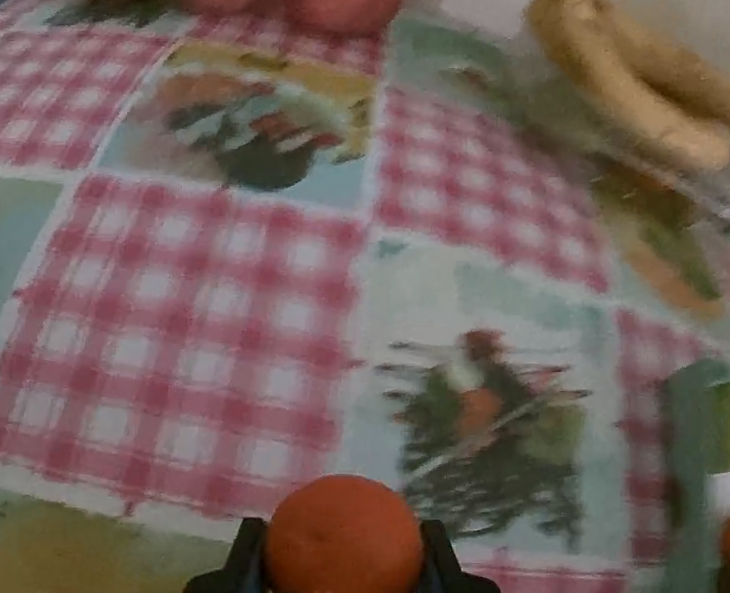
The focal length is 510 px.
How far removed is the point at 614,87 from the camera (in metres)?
0.24

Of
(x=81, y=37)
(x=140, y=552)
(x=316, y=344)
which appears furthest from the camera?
(x=81, y=37)

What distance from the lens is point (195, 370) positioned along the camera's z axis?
162mm

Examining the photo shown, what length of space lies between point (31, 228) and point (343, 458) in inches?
5.98

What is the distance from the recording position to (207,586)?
0.08 meters

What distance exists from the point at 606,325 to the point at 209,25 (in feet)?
0.94

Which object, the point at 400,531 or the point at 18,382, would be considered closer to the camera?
the point at 400,531

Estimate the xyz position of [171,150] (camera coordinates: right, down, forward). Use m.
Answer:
(-0.083, -0.068, 0.209)

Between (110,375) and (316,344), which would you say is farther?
(316,344)

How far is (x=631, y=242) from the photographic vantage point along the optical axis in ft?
0.88

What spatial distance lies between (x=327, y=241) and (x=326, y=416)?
0.07 meters

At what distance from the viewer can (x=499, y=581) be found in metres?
0.15

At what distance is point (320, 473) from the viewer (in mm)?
155

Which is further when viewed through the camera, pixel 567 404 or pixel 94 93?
pixel 94 93

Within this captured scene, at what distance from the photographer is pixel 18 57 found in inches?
8.96

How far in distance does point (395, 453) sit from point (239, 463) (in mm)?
53

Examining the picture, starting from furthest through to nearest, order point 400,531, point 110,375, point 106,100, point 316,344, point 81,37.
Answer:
1. point 81,37
2. point 106,100
3. point 316,344
4. point 110,375
5. point 400,531

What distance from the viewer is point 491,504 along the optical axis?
0.542 ft

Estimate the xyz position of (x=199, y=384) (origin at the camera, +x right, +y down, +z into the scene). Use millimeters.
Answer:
(-54, 28, 160)

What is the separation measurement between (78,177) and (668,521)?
297mm

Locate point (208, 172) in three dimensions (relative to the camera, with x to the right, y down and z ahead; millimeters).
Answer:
(-65, -55, 207)

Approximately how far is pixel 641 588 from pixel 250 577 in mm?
169

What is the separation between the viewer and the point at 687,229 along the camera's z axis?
31.1cm
